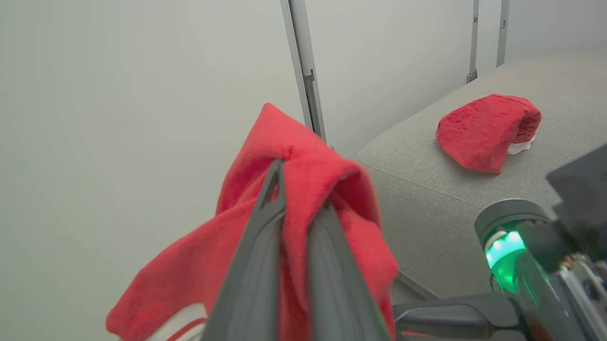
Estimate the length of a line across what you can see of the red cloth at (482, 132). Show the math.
Actual span ~ 13.2 cm
Edge pixels: (456, 161), (516, 96)
Span in the image = sqrt((516 - 456)**2 + (161 - 96)**2) = 88 px
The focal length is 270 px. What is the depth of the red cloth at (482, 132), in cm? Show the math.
Distance = focal length * actual span / span in the image = 270 * 13.2 / 88 = 40.5 cm
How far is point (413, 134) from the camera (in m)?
0.60
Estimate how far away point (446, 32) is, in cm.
117.0
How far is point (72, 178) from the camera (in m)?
0.49
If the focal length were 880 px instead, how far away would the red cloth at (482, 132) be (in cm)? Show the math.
Distance = focal length * actual span / span in the image = 880 * 13.2 / 88 = 132.0 cm
